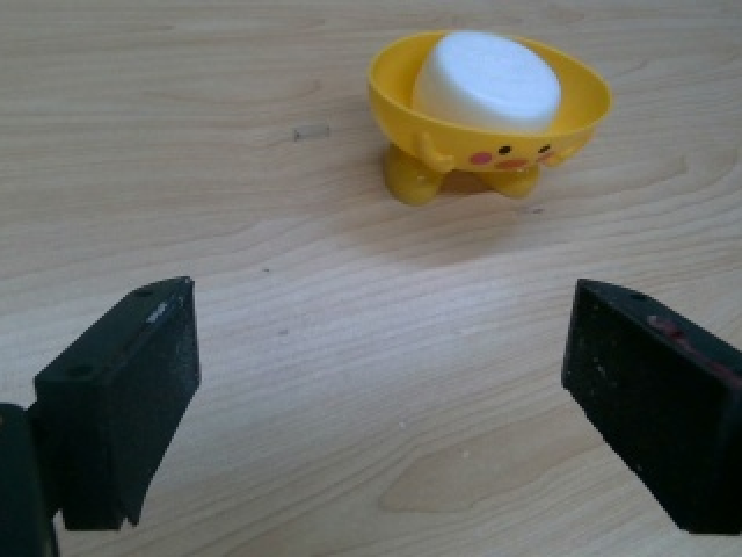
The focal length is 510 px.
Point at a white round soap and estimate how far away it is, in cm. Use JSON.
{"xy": [485, 82], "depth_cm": 21.9}
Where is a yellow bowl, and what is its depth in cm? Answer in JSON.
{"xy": [437, 145], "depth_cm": 22.0}
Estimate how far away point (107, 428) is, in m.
0.064
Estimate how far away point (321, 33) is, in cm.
32.4
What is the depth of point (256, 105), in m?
0.275
